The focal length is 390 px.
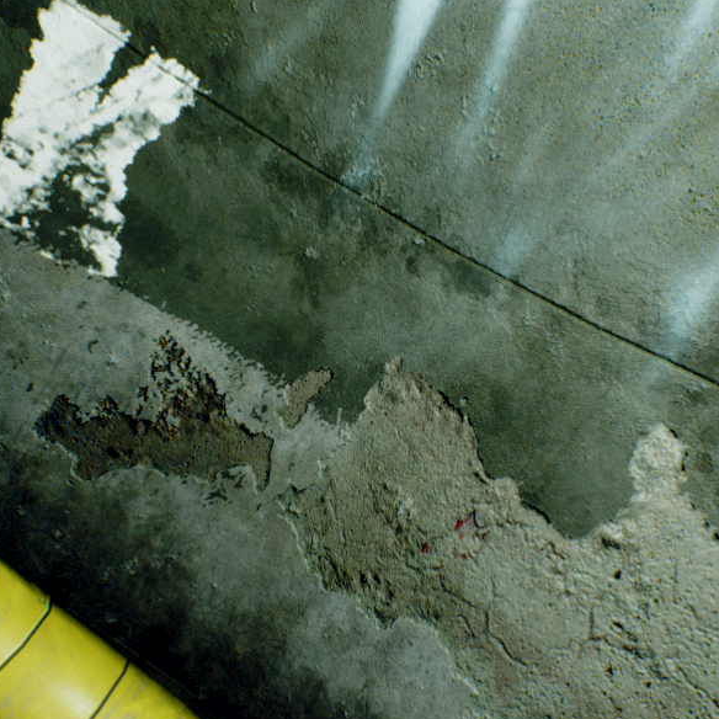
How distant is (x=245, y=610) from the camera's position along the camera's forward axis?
1.99 m

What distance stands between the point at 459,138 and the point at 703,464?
1478 mm

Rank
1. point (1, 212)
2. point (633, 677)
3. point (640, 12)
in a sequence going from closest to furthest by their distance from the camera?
point (640, 12) → point (633, 677) → point (1, 212)

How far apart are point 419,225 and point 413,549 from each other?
143 cm

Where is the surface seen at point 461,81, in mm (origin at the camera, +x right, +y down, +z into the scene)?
(377, -1026, 1429)

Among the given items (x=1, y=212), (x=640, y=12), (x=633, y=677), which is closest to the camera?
(x=640, y=12)

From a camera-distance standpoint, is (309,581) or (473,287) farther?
(309,581)

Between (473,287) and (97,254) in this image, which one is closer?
(473,287)

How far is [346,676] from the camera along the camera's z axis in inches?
72.7

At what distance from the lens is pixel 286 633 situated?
1929mm

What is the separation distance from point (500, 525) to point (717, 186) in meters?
1.43

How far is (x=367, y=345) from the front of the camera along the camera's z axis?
181 centimetres

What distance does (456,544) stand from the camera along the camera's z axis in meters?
1.72

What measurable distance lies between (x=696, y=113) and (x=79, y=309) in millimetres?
2495

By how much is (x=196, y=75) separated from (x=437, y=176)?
3.53 feet

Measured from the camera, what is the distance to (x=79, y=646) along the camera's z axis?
1.73m

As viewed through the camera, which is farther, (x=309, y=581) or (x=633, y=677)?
(x=309, y=581)

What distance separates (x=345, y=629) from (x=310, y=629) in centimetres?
17

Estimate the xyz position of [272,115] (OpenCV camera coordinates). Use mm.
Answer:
(-362, -1025, 1638)

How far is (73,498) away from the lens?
2002mm

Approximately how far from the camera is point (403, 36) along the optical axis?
4.67 feet

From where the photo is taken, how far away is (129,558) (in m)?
2.04

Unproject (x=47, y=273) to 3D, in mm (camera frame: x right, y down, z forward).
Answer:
(-1415, -390, 1807)
